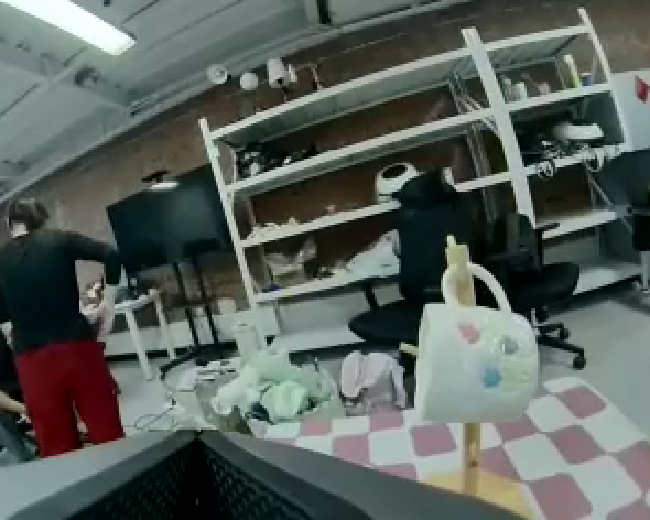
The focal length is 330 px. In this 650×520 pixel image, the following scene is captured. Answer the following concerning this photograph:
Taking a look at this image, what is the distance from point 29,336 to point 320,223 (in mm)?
1832

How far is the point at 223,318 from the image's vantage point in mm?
3049

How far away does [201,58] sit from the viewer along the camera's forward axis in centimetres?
278.4

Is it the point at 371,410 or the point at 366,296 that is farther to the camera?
the point at 366,296

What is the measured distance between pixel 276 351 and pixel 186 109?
93.53 inches

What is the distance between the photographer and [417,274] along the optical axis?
1.980 metres

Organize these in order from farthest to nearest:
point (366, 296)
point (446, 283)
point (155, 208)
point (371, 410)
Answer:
point (155, 208) → point (366, 296) → point (371, 410) → point (446, 283)

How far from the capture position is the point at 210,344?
2.977m

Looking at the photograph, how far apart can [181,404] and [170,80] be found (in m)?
3.062

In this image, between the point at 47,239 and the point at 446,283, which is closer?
the point at 446,283

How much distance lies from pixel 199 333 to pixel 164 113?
2223 millimetres

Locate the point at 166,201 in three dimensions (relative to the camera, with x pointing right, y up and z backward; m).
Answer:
(-1.282, 0.506, -2.526)

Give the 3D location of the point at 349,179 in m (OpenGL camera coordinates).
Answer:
(0.211, 0.653, -2.801)

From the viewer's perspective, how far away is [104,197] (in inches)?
117.46

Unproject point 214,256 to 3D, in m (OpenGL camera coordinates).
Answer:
(-1.016, 0.036, -3.018)

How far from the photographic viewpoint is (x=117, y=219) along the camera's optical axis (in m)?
2.583

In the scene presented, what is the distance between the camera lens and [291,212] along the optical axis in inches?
112.83

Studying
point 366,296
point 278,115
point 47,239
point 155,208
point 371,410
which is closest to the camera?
point 47,239

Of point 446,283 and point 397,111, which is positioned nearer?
point 446,283

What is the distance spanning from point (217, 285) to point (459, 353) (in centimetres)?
301.6

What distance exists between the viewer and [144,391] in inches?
92.08

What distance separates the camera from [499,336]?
0.857ft

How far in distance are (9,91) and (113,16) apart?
1188mm
